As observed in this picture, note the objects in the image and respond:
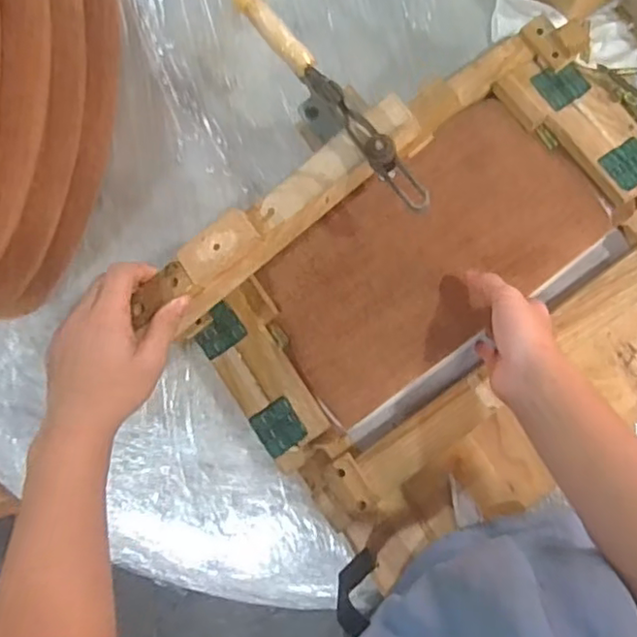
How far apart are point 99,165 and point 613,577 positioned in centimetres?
66.0

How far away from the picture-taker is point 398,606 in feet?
1.520

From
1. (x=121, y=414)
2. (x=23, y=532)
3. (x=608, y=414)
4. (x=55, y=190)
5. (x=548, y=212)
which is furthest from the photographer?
(x=55, y=190)

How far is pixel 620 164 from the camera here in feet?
1.929

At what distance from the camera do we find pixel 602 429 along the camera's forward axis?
1.372ft

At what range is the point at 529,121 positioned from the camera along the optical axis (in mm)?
607

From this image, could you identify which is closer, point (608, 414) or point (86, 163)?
point (608, 414)

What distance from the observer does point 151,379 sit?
1.761ft

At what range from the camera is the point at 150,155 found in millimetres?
744

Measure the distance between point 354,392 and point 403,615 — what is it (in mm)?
223

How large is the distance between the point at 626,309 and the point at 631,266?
4.7 cm

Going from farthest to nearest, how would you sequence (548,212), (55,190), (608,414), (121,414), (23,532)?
1. (55,190)
2. (548,212)
3. (121,414)
4. (23,532)
5. (608,414)

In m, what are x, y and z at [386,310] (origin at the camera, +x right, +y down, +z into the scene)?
(0.071, -0.009, 0.610)

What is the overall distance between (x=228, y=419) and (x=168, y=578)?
0.597 feet

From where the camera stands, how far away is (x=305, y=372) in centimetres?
63.8

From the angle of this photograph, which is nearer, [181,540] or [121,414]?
[121,414]

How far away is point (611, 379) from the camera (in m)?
0.614

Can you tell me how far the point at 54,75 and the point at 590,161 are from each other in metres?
0.560

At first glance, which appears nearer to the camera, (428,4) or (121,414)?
(121,414)

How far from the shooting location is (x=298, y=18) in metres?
0.727

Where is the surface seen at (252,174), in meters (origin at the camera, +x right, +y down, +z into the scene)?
(-0.074, -0.172, 0.726)

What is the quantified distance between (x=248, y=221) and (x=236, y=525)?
13.86 inches

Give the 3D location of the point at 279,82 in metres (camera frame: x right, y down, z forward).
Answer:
(-0.044, -0.286, 0.732)
